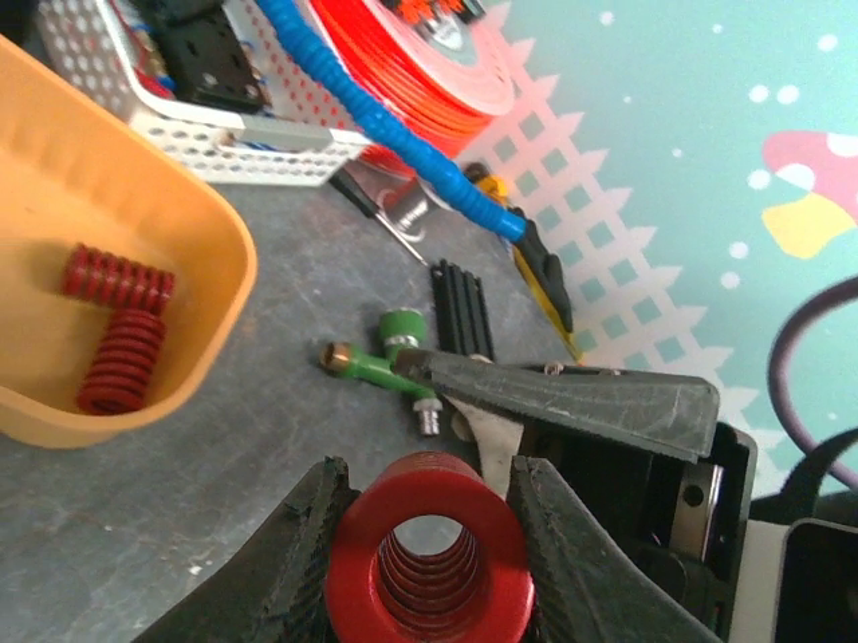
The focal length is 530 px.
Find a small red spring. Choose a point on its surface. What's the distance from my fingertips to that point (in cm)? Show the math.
Where the fingertips would meet: pixel (441, 511), depth: about 9.5 cm
Small red spring: pixel (102, 277), depth: about 28.5 cm
Ahead = object depth - fingertip depth = 28.5 - 9.5 = 19.0 cm
Right of the fingertips: about -18.5 cm
Down from the fingertips: about -6.1 cm
Straight-line distance = sqrt(ahead^2 + right^2 + down^2) = sqrt(19.0^2 + (-18.5)^2 + (-6.1)^2) = 27.2 cm
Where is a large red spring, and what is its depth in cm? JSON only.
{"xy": [469, 592], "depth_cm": 8.2}
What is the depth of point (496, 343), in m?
0.586
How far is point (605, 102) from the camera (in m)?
0.702
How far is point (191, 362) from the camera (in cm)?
26.4
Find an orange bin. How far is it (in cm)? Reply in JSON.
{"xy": [82, 180], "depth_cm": 31.3}
